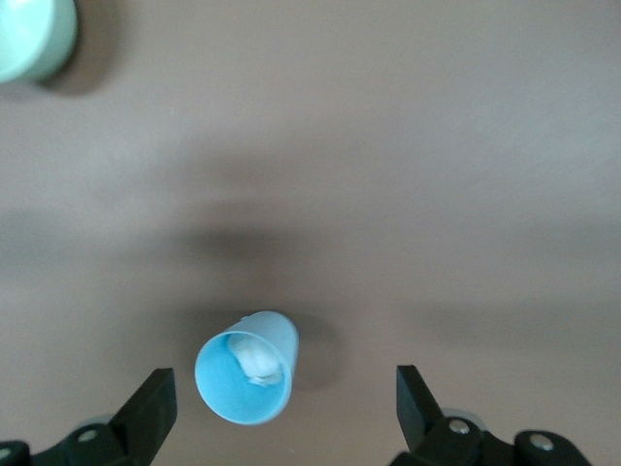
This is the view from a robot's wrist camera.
Edge to edge, the cup at [245, 368] spans 0.07 meters.
